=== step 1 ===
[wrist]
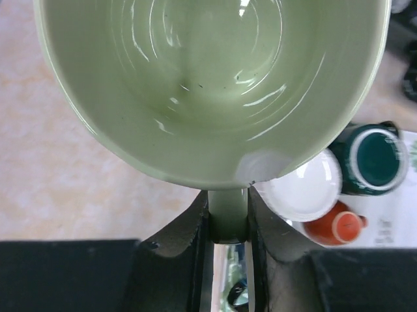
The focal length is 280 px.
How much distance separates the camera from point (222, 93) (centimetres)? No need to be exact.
13 cm
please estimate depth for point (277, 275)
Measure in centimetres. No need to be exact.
6 cm
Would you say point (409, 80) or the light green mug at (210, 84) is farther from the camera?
point (409, 80)
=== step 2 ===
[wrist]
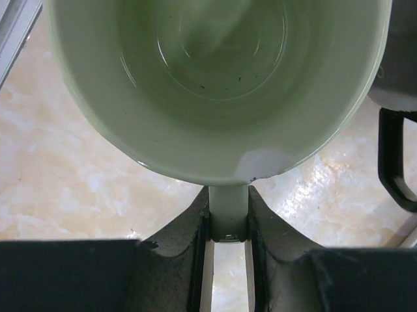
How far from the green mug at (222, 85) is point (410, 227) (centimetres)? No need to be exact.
20 cm
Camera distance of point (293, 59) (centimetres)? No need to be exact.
12 cm
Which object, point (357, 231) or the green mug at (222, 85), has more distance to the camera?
point (357, 231)
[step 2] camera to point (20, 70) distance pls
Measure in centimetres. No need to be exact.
21 cm
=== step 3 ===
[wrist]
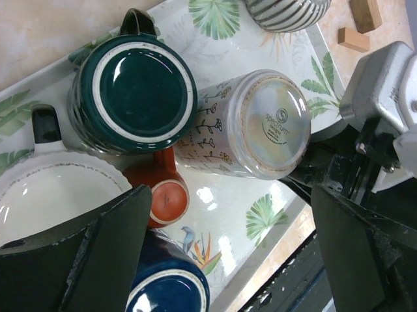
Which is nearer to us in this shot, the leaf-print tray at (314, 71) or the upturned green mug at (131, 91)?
the upturned green mug
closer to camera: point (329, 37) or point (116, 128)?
point (116, 128)
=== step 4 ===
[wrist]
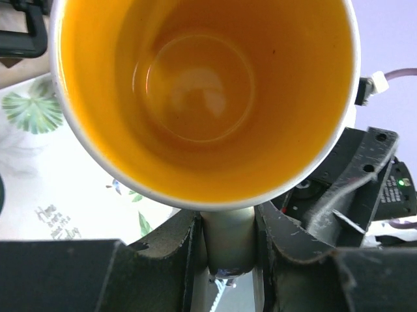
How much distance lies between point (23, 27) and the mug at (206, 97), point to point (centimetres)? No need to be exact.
32 cm
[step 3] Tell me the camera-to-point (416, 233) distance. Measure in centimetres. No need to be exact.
8 cm
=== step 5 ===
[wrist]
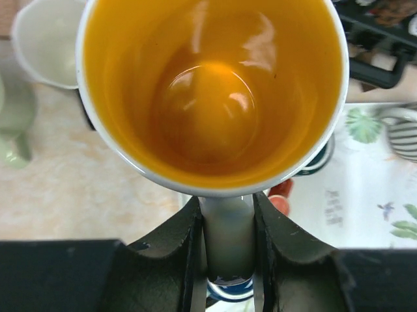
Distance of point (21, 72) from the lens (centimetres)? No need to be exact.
35 cm
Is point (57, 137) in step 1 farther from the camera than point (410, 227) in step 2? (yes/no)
yes
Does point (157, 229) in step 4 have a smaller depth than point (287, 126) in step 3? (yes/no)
yes
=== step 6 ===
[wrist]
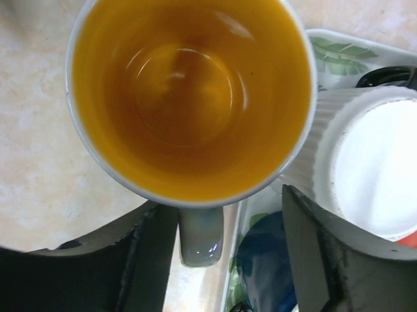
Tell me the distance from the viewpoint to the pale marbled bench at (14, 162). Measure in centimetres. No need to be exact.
20 cm
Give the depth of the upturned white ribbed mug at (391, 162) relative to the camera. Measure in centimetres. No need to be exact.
13 cm
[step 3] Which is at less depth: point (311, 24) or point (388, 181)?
point (388, 181)
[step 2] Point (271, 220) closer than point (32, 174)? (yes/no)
yes
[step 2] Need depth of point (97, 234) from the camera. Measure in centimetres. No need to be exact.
25 cm
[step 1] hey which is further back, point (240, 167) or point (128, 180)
point (128, 180)
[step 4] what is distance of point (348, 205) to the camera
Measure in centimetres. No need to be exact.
19 cm
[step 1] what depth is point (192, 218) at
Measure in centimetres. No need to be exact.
10 cm
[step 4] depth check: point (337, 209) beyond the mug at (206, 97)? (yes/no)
yes
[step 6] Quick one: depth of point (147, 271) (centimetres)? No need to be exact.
9 cm
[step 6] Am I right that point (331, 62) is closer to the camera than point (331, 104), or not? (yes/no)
no
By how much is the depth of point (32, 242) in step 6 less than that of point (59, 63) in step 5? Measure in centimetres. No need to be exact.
9 cm
